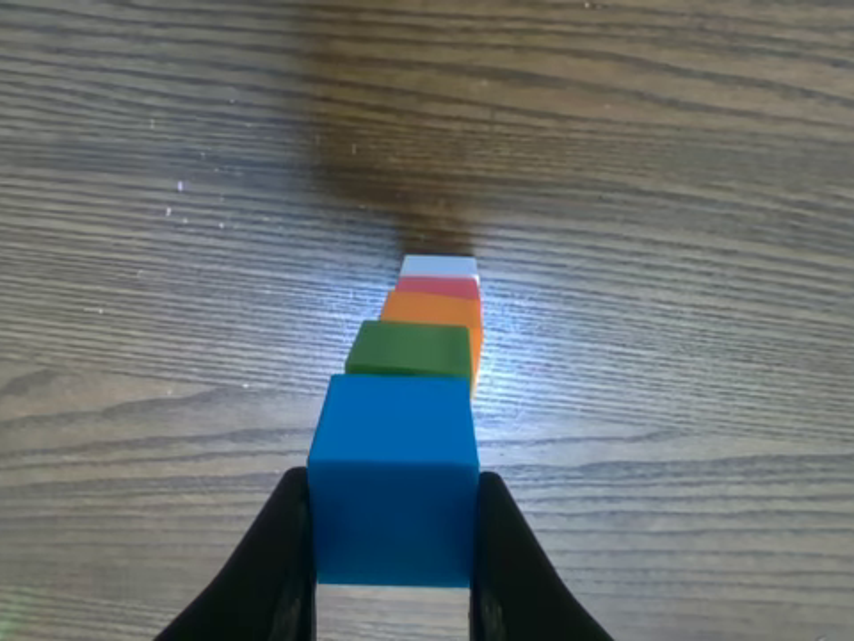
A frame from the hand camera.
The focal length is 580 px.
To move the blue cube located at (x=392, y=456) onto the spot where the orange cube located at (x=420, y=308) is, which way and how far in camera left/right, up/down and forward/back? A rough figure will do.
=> Right: 1 centimeter / up: 2 centimeters / forward: 6 centimeters
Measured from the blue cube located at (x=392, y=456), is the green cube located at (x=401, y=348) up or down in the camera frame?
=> Up
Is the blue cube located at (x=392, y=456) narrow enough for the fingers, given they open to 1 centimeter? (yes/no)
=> No
